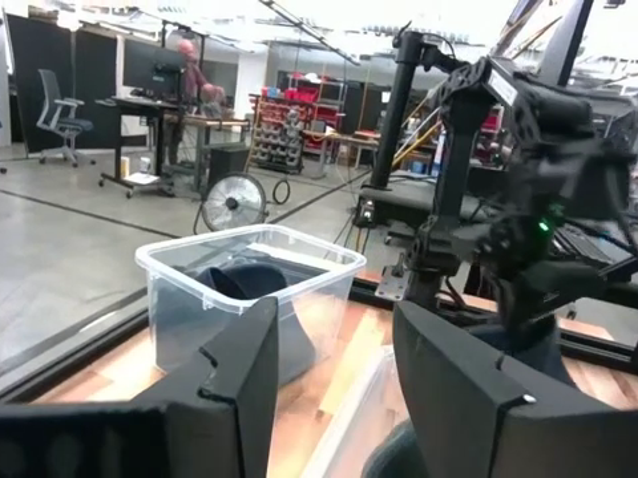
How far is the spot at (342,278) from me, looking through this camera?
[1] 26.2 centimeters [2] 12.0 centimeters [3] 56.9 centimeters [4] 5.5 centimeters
3
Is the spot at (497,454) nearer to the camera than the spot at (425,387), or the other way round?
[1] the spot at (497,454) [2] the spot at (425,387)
1
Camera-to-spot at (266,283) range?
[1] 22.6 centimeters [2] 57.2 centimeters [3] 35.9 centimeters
2
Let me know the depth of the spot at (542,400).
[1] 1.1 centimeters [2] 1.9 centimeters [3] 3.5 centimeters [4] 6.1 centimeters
4
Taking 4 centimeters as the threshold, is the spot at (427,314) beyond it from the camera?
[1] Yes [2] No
1
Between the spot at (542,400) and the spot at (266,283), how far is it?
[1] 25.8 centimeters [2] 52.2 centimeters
2
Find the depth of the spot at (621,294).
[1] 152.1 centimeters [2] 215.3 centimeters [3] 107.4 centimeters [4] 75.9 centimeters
3
